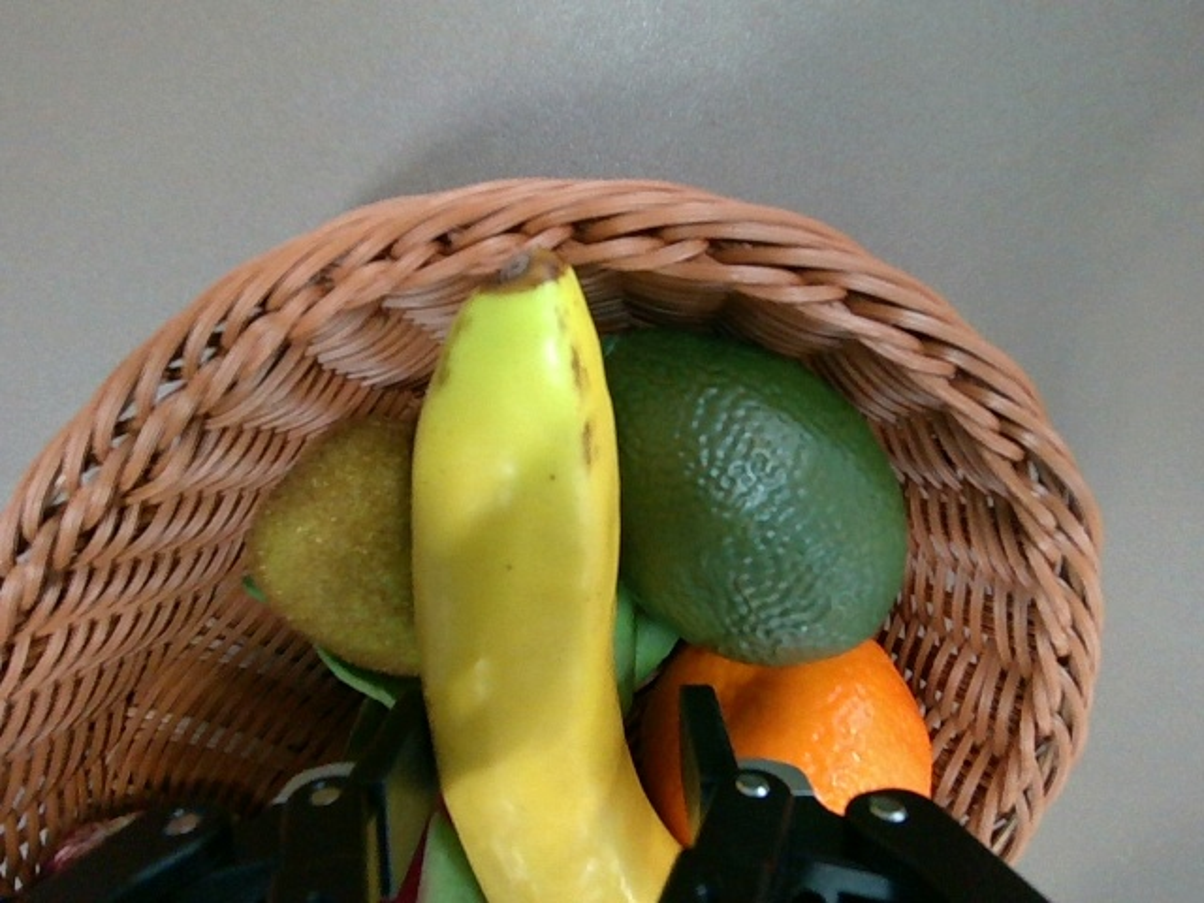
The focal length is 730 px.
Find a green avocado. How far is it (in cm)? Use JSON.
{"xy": [753, 488], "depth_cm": 13.6}
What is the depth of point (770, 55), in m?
0.177
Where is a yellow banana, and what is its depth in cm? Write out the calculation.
Position in the image: (520, 567)
Edges: (414, 605), (615, 575)
Apparent size = √((615 − 414)² + (605 − 575)²) = 203 px
Real size ≈ 3.5 cm
Distance from the camera = focal length × real size ÷ apparent size = 730 × 3.5 ÷ 203 = 12.6 cm
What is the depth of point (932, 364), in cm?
13.4
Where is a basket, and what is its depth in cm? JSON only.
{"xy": [170, 546], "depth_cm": 16.4}
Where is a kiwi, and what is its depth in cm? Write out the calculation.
Position in the image: (341, 554)
Edges: (327, 432), (333, 652)
Apparent size = √((333 − 327)² + (652 − 432)²) = 220 px
Real size ≈ 4.9 cm
Distance from the camera = focal length × real size ÷ apparent size = 730 × 4.9 ÷ 220 = 16.3 cm
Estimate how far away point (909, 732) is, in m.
0.173
